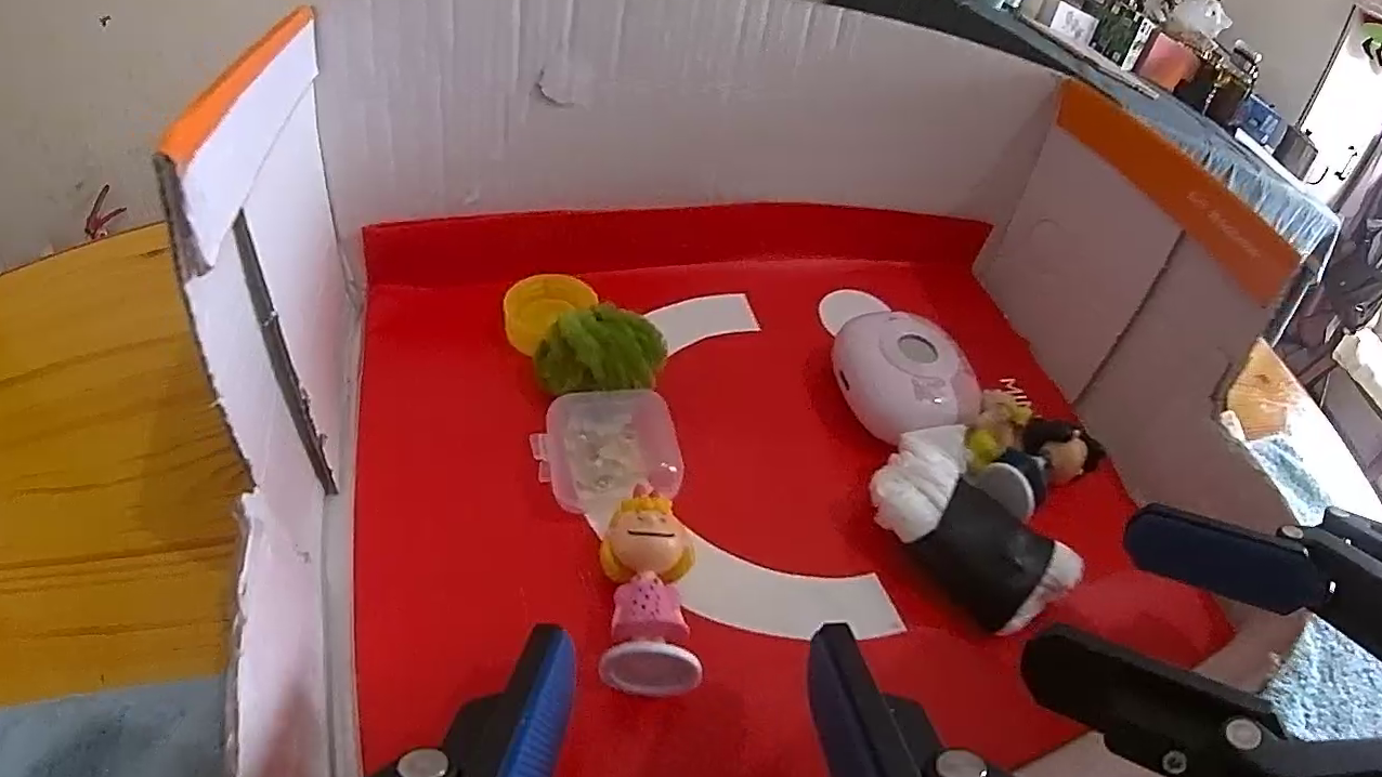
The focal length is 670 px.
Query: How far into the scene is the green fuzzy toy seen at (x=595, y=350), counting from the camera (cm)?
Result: ~17.9 cm
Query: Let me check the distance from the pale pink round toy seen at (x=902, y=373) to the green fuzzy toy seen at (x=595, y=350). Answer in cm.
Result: ~9.3 cm
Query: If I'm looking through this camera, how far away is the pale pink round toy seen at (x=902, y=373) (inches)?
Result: ~7.7 in
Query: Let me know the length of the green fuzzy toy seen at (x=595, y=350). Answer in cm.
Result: ~3.7 cm
